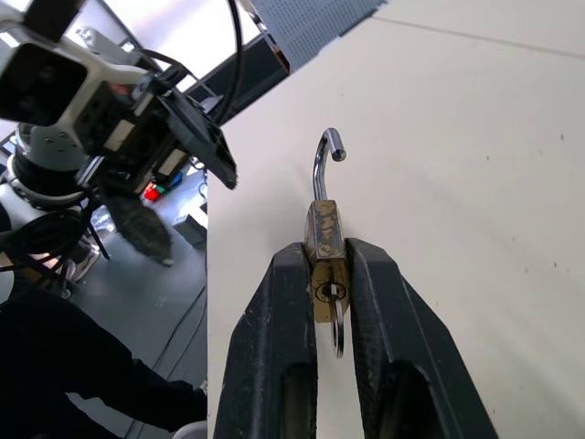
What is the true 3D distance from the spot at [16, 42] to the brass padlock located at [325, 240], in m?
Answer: 0.164 meters
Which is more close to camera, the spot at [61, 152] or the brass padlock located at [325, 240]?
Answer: the brass padlock located at [325, 240]
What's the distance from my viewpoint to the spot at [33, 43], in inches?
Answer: 6.2 inches
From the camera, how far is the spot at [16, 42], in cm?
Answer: 15.4 centimeters
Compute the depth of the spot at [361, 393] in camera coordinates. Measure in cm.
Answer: 7.1 centimeters
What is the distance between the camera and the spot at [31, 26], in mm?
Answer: 162 millimeters
